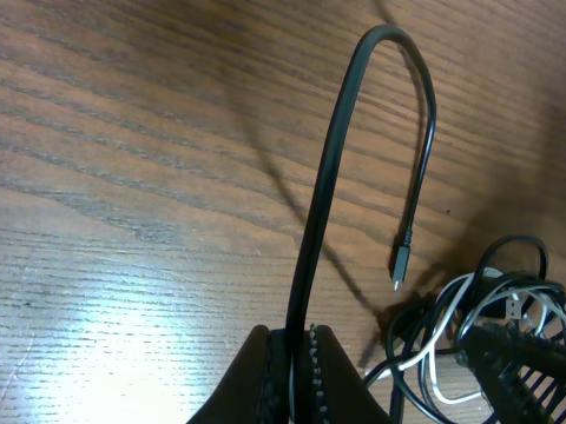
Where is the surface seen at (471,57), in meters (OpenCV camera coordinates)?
(0.110, -0.091, 0.220)

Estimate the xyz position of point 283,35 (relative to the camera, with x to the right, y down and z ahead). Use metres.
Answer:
(0.000, -0.083, 0.181)

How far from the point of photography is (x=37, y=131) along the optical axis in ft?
0.510

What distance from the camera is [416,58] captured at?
207mm

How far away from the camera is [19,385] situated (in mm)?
173

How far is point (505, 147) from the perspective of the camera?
0.798ft

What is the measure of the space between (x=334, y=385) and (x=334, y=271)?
154mm

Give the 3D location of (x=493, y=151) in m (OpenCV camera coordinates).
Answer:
(0.135, -0.039, 0.240)

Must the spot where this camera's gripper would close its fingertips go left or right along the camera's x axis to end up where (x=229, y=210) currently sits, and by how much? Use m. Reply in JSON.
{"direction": "left", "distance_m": 0.028}

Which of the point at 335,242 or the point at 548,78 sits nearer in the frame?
the point at 335,242

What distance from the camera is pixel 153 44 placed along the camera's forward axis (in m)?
0.163

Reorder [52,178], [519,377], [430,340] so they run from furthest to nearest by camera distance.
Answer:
[430,340] > [519,377] > [52,178]

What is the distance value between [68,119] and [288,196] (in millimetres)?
103

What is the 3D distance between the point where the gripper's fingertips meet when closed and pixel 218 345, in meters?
0.119

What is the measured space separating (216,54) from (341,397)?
15.5 cm

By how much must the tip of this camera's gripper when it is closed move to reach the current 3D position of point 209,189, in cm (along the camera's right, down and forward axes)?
(-3.6, -4.5, 8.8)

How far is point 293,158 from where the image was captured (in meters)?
0.195

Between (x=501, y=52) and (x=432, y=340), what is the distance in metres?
0.180

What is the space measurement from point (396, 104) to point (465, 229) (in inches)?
3.82

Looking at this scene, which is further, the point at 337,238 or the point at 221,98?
the point at 337,238

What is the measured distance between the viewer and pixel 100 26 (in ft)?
0.510

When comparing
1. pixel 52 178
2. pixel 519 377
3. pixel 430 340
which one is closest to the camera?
pixel 52 178

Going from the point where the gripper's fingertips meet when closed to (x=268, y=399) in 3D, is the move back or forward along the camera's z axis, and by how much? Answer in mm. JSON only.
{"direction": "back", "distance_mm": 27}

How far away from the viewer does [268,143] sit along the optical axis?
18.9cm

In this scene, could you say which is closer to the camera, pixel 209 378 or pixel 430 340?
pixel 209 378

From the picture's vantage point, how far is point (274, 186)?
7.67 inches
